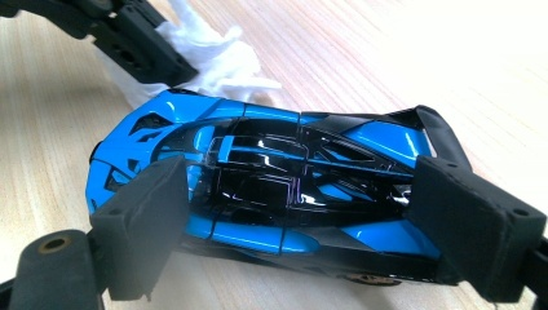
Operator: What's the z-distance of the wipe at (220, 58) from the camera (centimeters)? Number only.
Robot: 14.0
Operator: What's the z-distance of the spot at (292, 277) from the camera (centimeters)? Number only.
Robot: 11.2
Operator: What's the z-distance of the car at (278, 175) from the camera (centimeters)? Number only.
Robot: 9.9
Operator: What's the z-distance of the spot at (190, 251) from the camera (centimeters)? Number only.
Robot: 10.6
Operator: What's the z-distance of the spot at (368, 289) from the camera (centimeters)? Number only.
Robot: 11.0
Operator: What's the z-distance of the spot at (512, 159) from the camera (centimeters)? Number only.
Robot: 14.3
